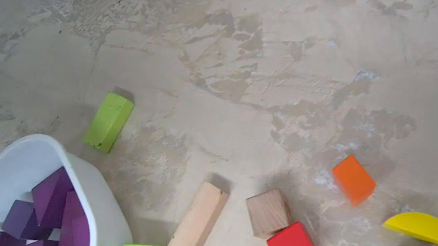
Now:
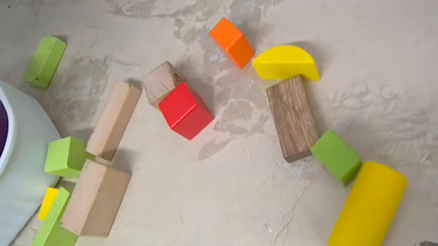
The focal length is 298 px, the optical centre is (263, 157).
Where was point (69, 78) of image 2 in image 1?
[137, 148]
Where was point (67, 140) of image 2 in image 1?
out of view
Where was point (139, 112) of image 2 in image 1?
[225, 220]
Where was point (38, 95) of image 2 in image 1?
[96, 159]
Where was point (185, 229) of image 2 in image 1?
out of view
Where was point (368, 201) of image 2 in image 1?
out of view
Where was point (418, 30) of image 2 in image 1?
out of view
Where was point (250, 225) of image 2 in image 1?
out of view
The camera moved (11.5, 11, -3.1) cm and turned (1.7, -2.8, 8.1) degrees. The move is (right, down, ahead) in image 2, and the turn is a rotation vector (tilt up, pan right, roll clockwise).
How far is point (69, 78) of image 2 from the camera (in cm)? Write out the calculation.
Match in image 1: (137, 148)
Lens distortion: small, but non-square pixels can throw off triangulation
Estimated depth: about 36.5 cm
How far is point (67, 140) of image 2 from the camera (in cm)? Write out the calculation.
Match in image 1: out of view, so can't triangulate
Estimated depth: about 29.0 cm
